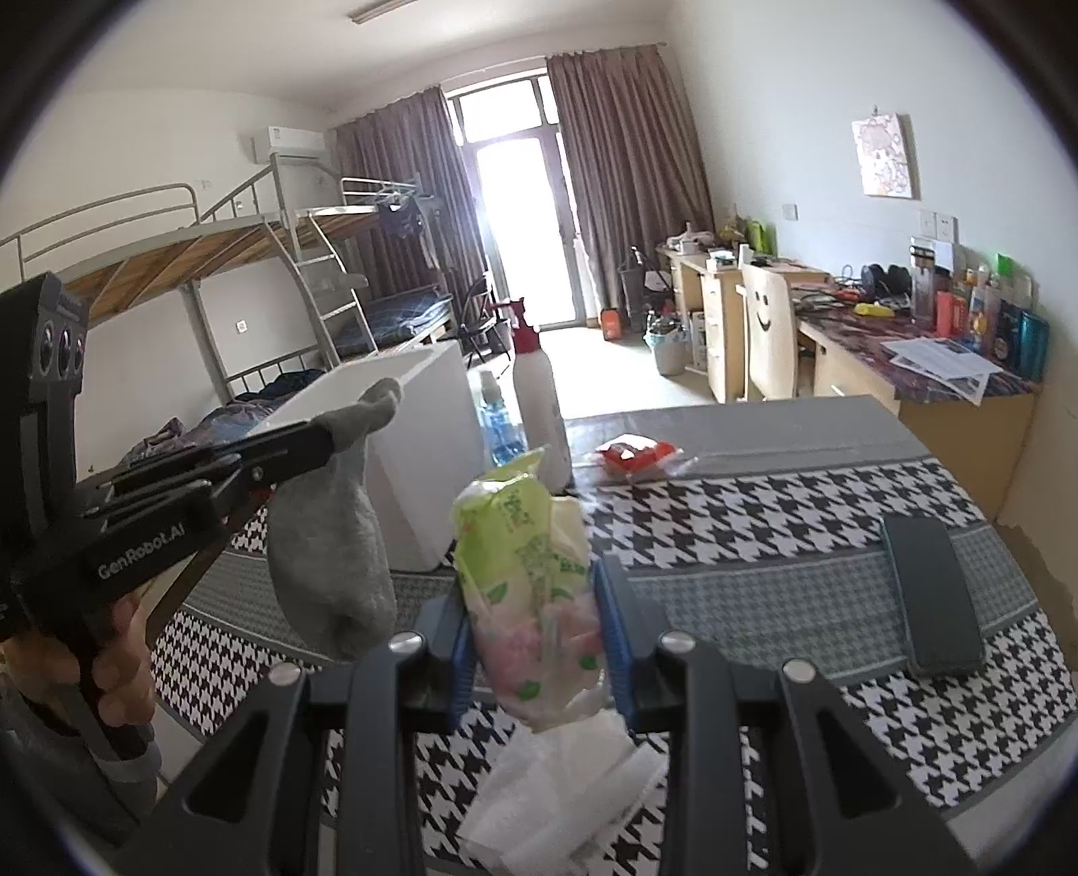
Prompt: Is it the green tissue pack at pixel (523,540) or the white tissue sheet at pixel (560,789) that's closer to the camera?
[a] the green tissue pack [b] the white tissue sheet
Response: [a] the green tissue pack

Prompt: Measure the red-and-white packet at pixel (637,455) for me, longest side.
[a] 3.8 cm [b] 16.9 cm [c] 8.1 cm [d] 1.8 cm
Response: [c] 8.1 cm

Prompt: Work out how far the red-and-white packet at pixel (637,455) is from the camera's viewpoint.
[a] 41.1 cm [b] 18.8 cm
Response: [a] 41.1 cm

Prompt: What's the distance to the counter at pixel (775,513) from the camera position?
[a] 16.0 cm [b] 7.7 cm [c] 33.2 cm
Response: [c] 33.2 cm

